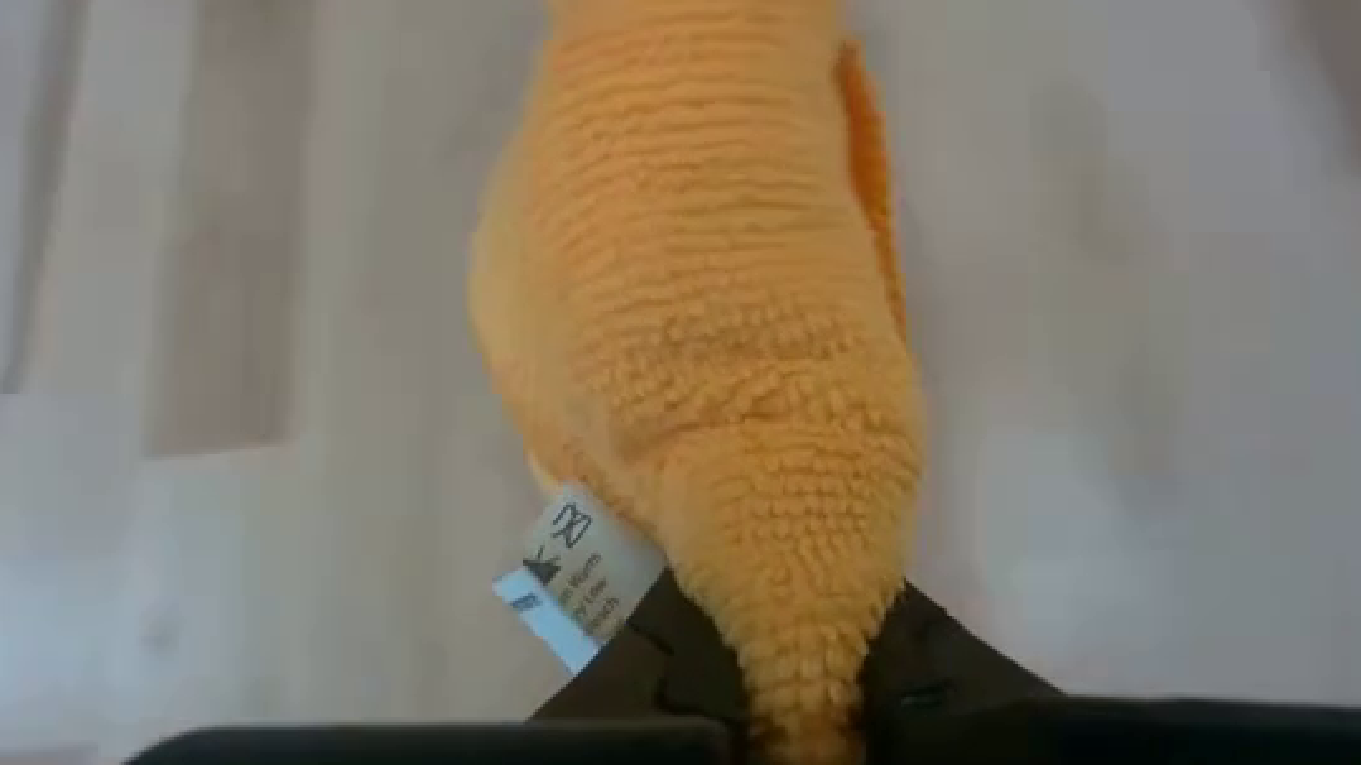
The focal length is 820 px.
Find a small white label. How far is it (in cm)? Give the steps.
Position in the image: (589, 571)
Opposite edges: (533, 628), (620, 523)
Span in pixels = √((620 − 533)² + (628 − 523)²) = 136 px
True span ≈ 1.8 cm
Depth = focal length × true span / span in pixels = 820 × 1.8 / 136 = 10.9 cm
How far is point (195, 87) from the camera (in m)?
0.258
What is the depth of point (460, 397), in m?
0.212
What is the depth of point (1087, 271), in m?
0.192
